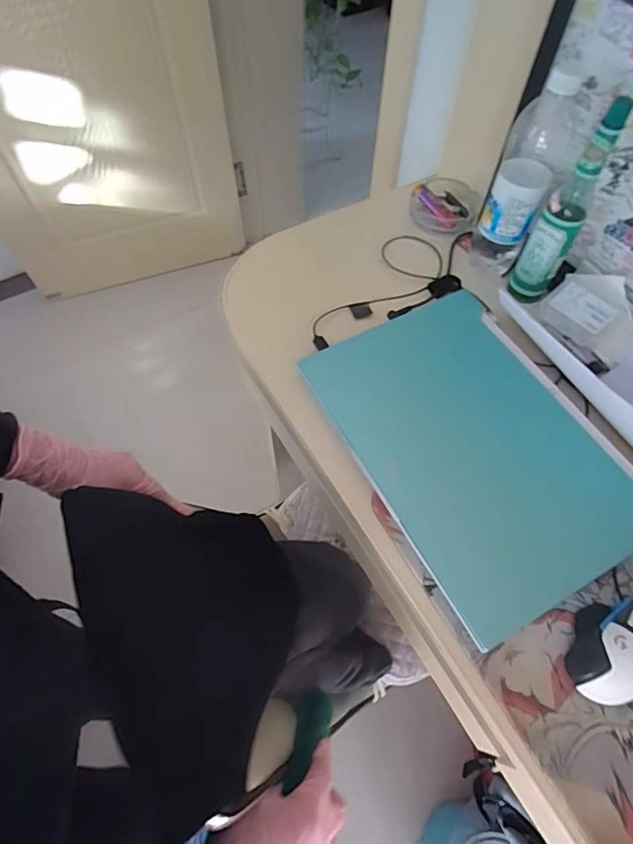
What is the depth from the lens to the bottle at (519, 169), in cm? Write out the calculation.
Edges: (570, 65), (492, 271)
Actual size across the line of sight ~ 27.5 cm
Apparent size = sqrt((570 - 492)**2 + (271 - 65)**2) = 220 px
Focal length ~ 460 px
Depth = focal length * actual size / apparent size = 460 * 27.5 / 220 = 57.5 cm
